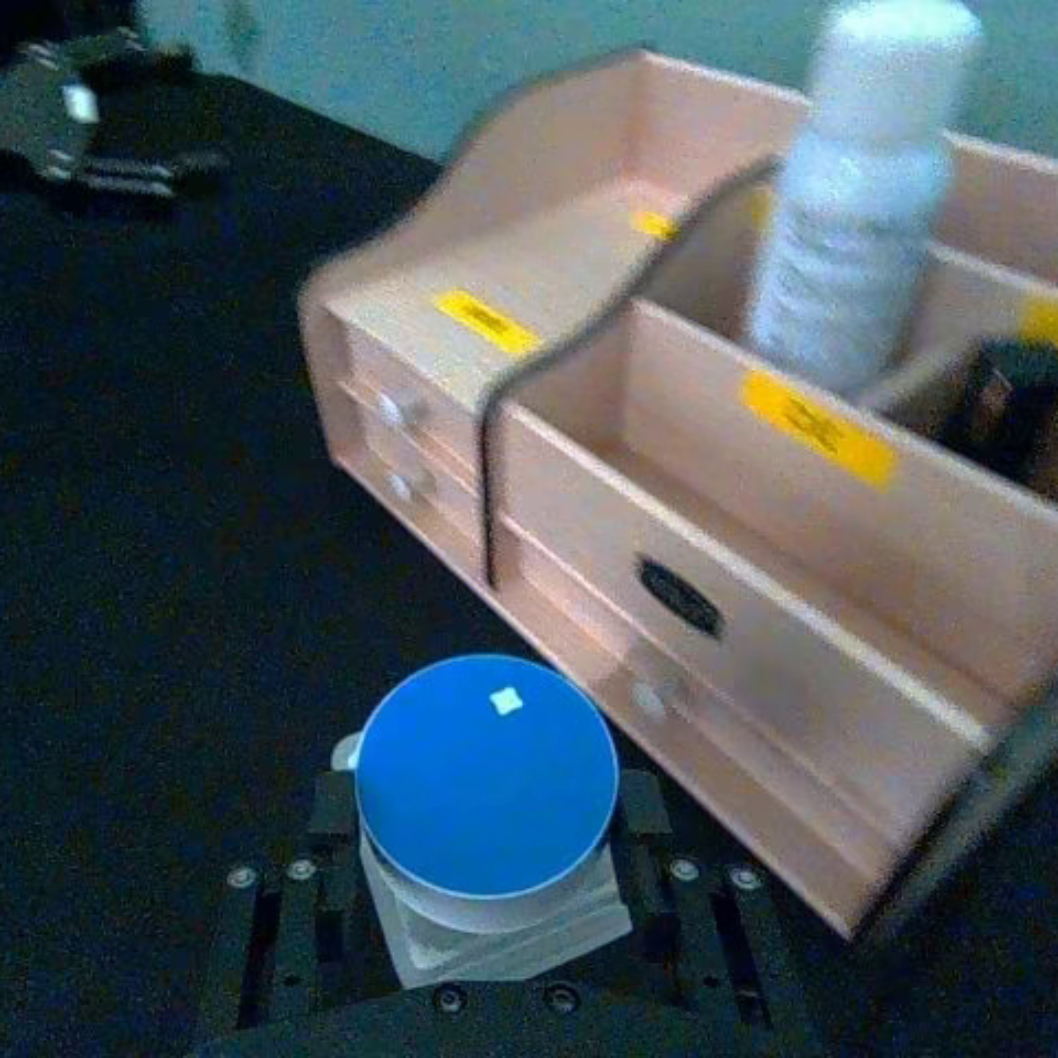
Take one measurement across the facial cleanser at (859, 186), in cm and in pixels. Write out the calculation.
Actual span ≈ 4.2 cm
Edge pixels: (782, 164), (939, 209)
Apparent span = √((939 − 782)² + (209 − 164)²) = 163 px
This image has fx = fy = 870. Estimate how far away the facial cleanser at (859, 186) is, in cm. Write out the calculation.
Distance from the camera = focal length × actual span / apparent span = 870 × 4.2 / 163 = 22.4 cm
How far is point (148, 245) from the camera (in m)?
0.576
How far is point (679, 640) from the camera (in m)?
0.252
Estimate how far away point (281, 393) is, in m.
0.443
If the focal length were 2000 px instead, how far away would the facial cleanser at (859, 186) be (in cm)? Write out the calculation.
Distance from the camera = focal length × actual span / apparent span = 2000 × 4.2 / 163 = 51.5 cm
